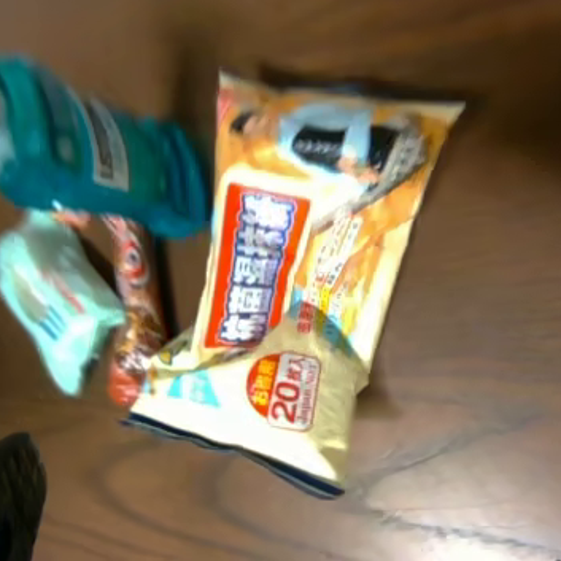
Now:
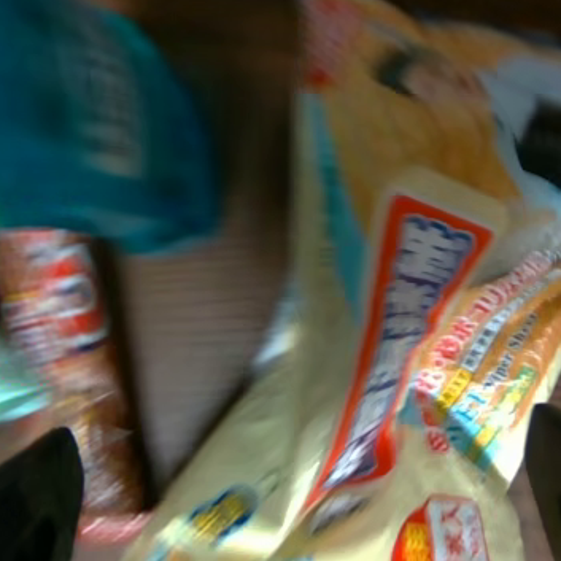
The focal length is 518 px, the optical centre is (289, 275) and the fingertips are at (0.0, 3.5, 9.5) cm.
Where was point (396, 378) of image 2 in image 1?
[264, 283]
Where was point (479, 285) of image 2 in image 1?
[318, 232]
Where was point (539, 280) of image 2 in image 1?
[351, 225]
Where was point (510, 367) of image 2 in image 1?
[349, 283]
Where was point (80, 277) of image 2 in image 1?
[137, 250]
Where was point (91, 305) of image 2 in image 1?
[138, 264]
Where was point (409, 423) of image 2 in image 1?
[288, 317]
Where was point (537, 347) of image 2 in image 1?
[363, 268]
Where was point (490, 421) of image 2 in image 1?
[346, 319]
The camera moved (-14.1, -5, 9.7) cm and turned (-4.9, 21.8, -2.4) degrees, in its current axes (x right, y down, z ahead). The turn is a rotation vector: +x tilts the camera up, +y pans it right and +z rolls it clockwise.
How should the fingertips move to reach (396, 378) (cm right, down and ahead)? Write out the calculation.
Match in image 1: (264, 283)
Lens distortion: small
With the camera's turn undone = (264, 283) rotated by (4.9, -21.8, 2.4) degrees = (52, 231)
Parallax in x = 52 − 396 = -344 px
Pixels from centre = 52 − 289 = -237 px
Depth = (focal length × move right − pixels from centre × move ahead) ÷ parallax = (518 × (-14.1) − (-237) × 9.7) ÷ (-344) = (-7303.8 − (-2298.9)) ÷ (-344) = -5004.9 ÷ (-344) = 14.5 cm
Right of the camera = (x − centre x) × depth ÷ focal length = (396 − 289) × 14.5 ÷ 518 = 3.0 cm
Down from the camera = (y − centre y) × depth ÷ focal length = (378 − 275) × 14.5 ÷ 518 = 2.9 cm
Offset = (right, down, depth) − fingertips = (3.0, 2.9, 14.5) − (0.0, 3.5, 9.5) = (3.0, -0.6, 5.0) cm
Between the fingers? no
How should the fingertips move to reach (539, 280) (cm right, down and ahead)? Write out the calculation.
Match in image 1: (351, 225)
Lens distortion: small
With the camera's turn undone = (351, 225) rotated by (4.9, -21.8, 2.4) degrees = (153, 176)
Parallax in x = 153 − 539 = -386 px
Pixels from centre = 153 − 289 = -136 px
Depth = (focal length × move right − pixels from centre × move ahead) ÷ parallax = (518 × (-14.1) − (-136) × 9.7) ÷ (-386) = (-7303.8 − (-1319.2)) ÷ (-386) = -5984.6 ÷ (-386) = 15.5 cm
Right of the camera = (x − centre x) × depth ÷ focal length = (539 − 289) × 15.5 ÷ 518 = 7.5 cm
Down from the camera = (y − centre y) × depth ÷ focal length = (280 − 275) × 15.5 ÷ 518 = 0.1 cm
Offset = (right, down, depth) − fingertips = (7.5, 0.1, 15.5) − (0.0, 3.5, 9.5) = (7.5, -3.4, 6.0) cm
Between the fingers? no
